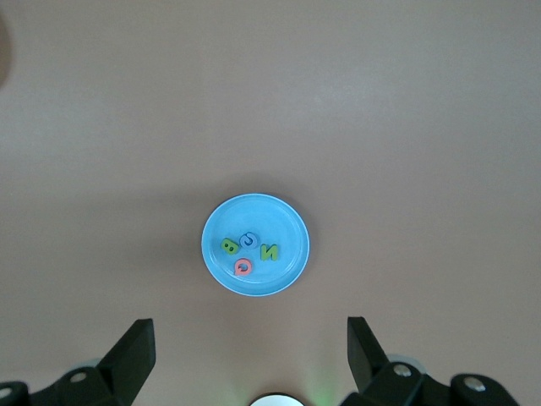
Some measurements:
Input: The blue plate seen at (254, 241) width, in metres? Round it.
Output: The blue plate seen at (254, 241): about 0.20 m.
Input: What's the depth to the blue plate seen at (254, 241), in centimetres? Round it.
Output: Approximately 61 cm.
